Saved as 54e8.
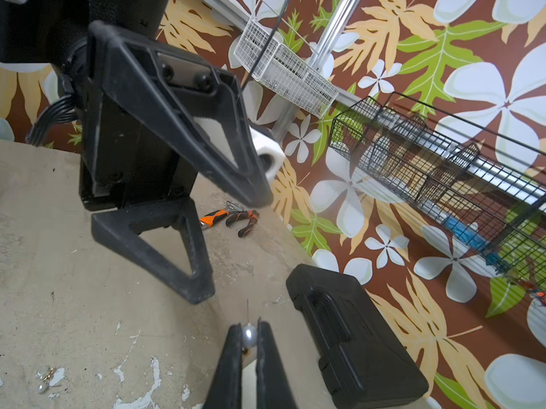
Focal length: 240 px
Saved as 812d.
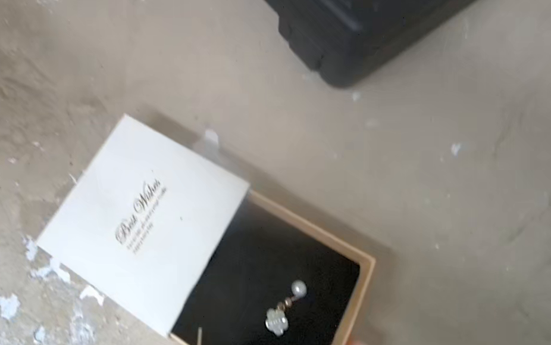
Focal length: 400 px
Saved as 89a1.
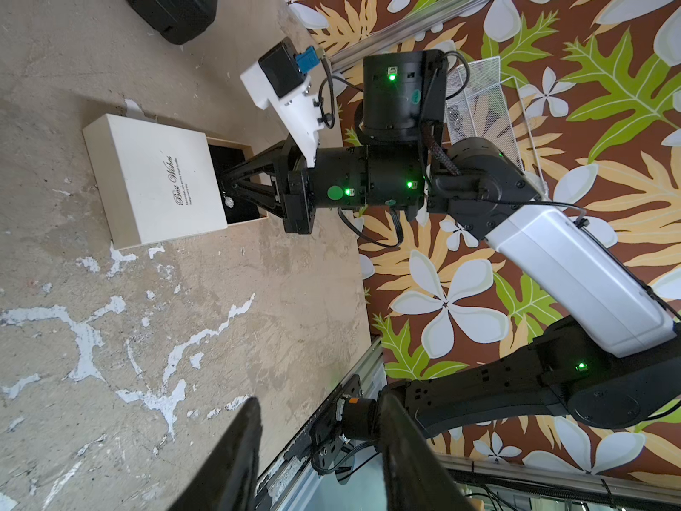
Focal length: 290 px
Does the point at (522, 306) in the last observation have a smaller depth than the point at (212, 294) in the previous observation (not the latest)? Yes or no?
No
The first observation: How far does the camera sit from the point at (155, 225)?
Approximately 14.8 centimetres
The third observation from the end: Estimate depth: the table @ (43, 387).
Approximately 20.6 centimetres
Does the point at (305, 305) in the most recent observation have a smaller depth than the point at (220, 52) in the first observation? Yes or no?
Yes
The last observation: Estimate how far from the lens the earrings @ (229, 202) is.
Approximately 31.6 centimetres
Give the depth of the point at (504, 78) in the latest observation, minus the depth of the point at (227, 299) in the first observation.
24.8 centimetres
